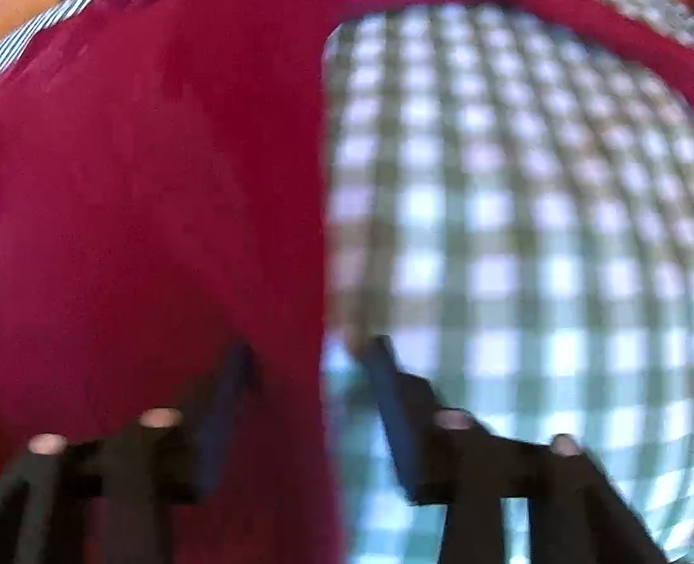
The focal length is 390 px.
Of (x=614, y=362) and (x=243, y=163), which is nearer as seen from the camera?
(x=614, y=362)

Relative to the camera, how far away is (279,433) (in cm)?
11.8

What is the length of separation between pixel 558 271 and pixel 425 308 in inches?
2.13

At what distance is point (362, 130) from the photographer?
0.167m

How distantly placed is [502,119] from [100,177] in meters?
0.204

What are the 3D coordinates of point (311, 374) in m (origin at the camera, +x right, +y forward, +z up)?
(-0.011, 0.125, -0.031)

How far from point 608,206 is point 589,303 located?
0.160 feet

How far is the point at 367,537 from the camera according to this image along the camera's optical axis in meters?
0.103

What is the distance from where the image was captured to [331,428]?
0.387 feet

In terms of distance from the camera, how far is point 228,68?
180 millimetres

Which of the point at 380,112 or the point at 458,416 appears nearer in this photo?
the point at 458,416

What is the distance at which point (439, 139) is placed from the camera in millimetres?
161

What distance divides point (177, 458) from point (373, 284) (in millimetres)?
88

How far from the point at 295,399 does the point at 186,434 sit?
5.3 centimetres

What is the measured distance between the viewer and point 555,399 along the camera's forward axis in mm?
111

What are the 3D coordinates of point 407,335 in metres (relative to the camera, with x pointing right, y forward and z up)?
(0.020, 0.127, -0.018)

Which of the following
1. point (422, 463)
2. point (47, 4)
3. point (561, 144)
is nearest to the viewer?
point (422, 463)

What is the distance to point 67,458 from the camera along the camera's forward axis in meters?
0.058

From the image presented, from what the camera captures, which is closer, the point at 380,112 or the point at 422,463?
the point at 422,463

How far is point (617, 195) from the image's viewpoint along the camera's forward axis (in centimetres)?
13.9

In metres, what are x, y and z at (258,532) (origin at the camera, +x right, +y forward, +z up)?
(-0.026, 0.106, -0.085)

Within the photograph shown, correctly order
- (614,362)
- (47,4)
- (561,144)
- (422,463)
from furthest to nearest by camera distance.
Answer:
1. (47,4)
2. (561,144)
3. (614,362)
4. (422,463)

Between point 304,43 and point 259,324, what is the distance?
0.551ft
